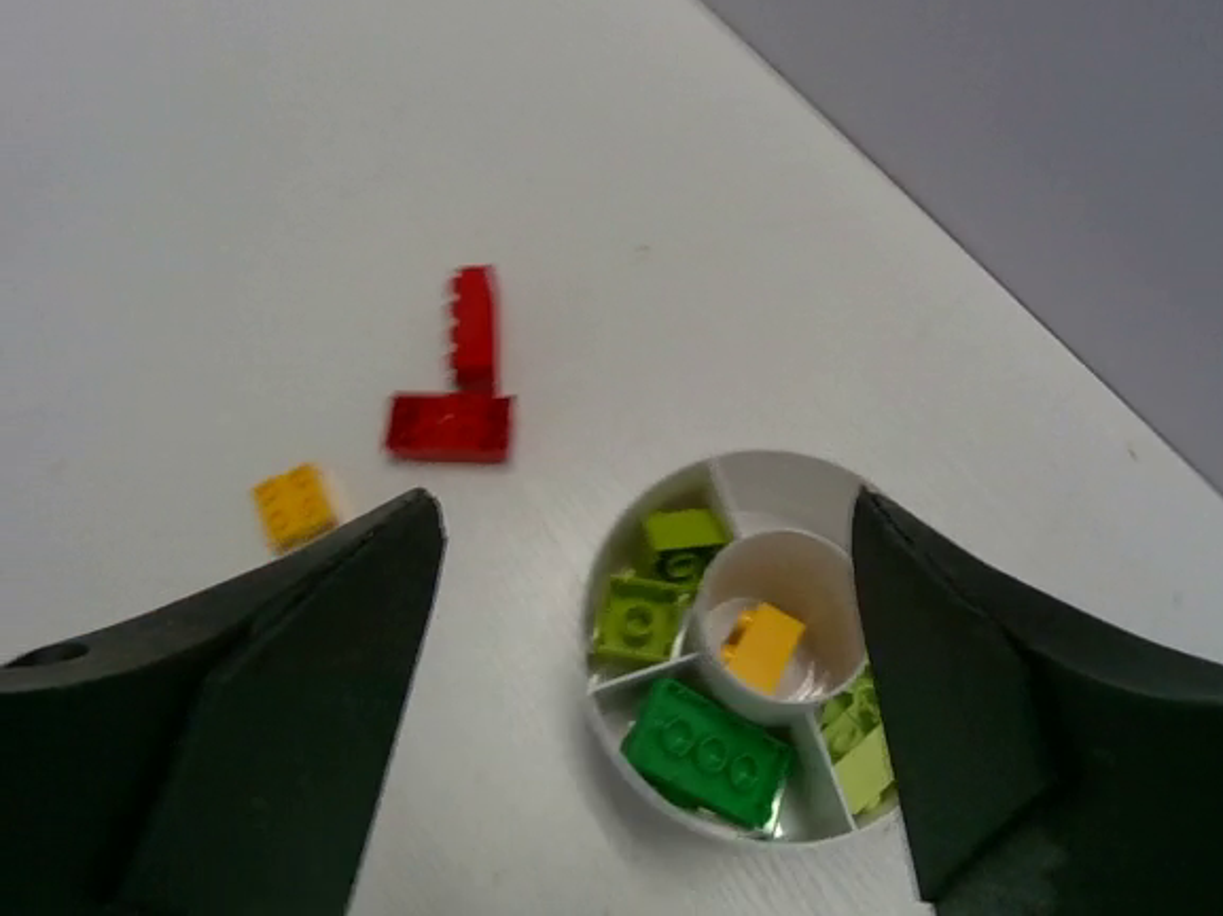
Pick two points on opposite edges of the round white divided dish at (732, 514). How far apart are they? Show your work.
Physical span ≈ 14.6 cm
Opposite edges: (709, 460), (751, 841)
Apparent span = sqrt((751 - 709)^2 + (841 - 460)^2) = 383 px
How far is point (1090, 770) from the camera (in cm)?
6.3
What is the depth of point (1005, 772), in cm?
7.9
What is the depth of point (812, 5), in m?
0.545
